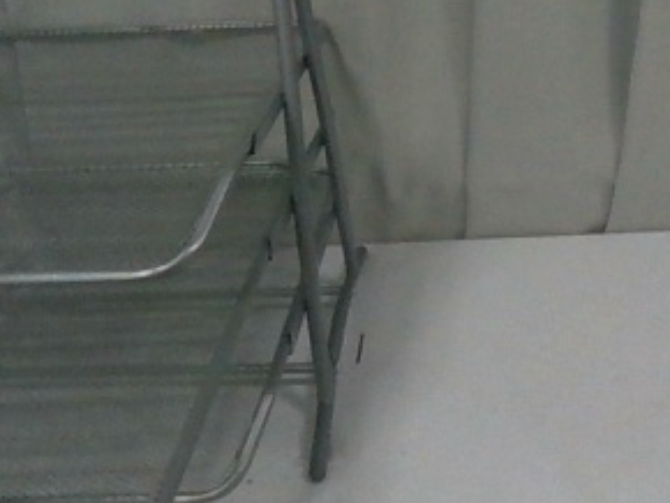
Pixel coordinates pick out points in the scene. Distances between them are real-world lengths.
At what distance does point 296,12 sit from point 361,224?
240mm

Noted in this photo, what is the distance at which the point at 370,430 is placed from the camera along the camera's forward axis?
0.547 metres

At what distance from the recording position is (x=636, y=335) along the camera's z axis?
0.610 meters

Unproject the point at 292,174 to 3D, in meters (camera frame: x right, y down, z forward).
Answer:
(-0.022, -0.042, 0.518)

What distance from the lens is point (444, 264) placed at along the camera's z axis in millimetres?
728

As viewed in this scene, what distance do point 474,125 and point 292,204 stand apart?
0.231m

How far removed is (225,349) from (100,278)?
7.1 centimetres

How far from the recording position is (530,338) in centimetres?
62.1

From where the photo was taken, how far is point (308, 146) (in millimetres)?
627

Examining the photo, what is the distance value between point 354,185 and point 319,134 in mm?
111

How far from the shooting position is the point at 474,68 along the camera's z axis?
2.223 ft

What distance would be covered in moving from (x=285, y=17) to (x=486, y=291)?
27.1cm

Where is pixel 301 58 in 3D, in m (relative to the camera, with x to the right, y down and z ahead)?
(-0.018, -0.115, 0.572)

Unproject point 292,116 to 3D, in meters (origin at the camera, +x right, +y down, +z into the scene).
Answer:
(-0.021, -0.072, 0.513)

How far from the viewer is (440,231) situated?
0.757 meters

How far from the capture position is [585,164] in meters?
0.714

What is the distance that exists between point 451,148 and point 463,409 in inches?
9.42

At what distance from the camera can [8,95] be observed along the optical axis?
72.7 cm
